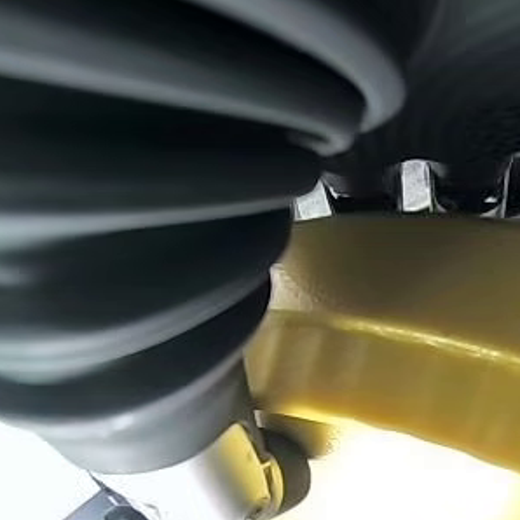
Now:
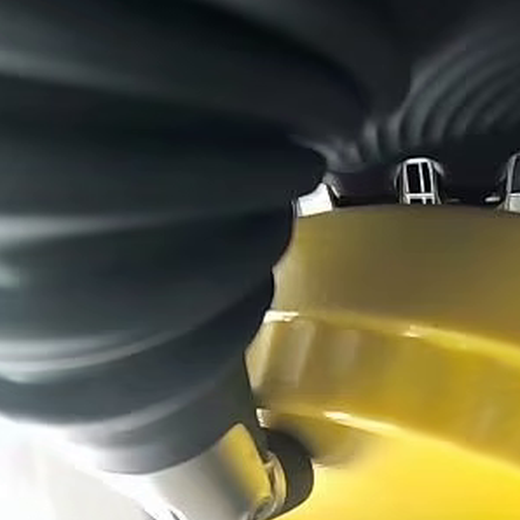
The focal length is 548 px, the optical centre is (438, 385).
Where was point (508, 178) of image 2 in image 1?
on the gripper
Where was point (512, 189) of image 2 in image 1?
on the gripper
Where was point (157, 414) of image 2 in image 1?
on the gripper
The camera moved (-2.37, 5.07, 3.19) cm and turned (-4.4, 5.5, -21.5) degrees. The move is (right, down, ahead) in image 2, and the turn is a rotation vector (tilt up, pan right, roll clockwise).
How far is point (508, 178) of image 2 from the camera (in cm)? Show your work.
Same point in image 1: it moves with the camera, so can't triangulate
Estimated depth ≈ 10.5 cm
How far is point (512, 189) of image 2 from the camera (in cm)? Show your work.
Same point in image 1: it moves with the camera, so can't triangulate
Estimated depth ≈ 11.3 cm
